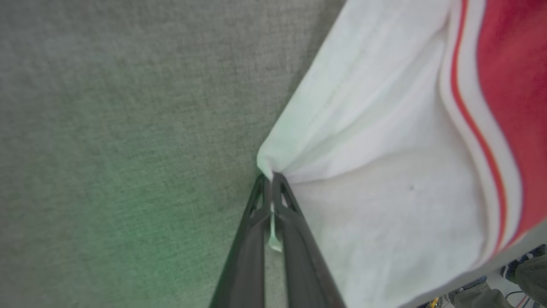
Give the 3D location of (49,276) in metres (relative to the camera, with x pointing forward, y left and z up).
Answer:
(0.082, 0.095, -0.054)

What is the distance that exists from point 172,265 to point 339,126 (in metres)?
0.100

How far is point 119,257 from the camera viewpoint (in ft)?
0.285

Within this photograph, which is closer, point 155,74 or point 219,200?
point 155,74

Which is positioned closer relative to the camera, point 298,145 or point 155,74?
point 155,74

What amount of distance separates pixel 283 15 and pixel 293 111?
0.117 feet

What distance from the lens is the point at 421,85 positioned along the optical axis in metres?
0.099

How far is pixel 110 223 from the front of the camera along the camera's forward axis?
81mm

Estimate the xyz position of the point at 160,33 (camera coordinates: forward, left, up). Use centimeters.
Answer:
(6.7, 3.7, 3.8)

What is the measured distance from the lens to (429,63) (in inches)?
3.81

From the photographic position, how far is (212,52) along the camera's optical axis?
73 millimetres

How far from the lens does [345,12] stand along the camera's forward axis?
0.264 ft

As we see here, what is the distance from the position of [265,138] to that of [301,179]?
2.8 cm

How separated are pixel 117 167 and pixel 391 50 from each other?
12.3cm

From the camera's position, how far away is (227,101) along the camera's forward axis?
3.11 inches

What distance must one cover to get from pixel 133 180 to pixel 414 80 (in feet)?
0.430

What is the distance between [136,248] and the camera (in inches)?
3.45

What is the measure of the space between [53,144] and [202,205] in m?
0.056

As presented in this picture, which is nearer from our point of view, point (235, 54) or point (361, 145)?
point (235, 54)

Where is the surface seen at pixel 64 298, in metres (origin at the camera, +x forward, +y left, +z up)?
(0.087, 0.094, -0.067)

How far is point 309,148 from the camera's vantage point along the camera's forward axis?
94mm
